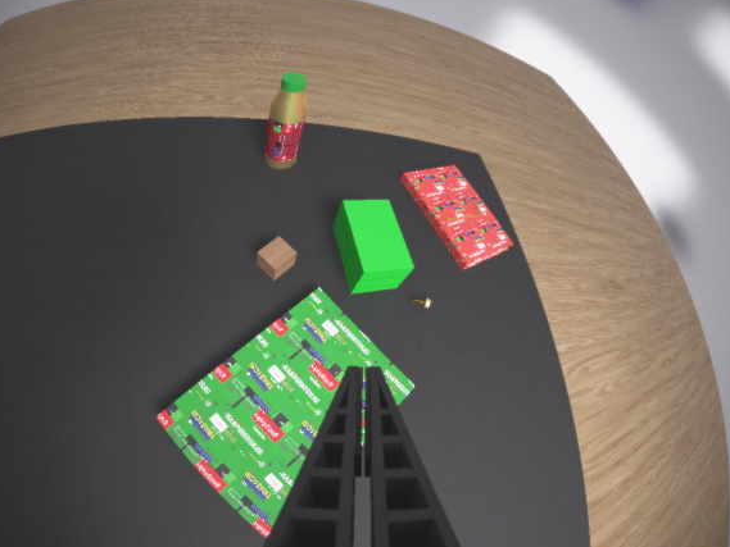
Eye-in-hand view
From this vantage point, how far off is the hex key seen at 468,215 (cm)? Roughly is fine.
About 49 centimeters

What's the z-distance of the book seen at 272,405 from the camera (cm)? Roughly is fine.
About 28 centimeters

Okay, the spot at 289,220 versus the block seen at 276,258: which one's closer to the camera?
The block seen at 276,258

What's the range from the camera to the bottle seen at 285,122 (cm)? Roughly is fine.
About 38 centimeters

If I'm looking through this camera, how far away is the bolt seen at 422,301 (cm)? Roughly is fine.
About 40 centimeters

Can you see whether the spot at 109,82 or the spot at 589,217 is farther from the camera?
The spot at 589,217

